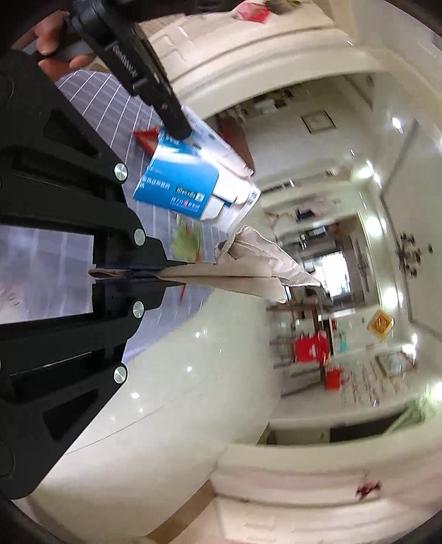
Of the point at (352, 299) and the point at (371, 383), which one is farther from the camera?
The point at (352, 299).
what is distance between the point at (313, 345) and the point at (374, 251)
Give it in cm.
275 centimetres.
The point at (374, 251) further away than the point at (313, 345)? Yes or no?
Yes.
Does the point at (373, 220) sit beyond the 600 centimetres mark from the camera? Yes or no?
No.
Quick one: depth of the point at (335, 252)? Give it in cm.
476 centimetres.
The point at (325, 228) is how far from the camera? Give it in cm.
457 centimetres.
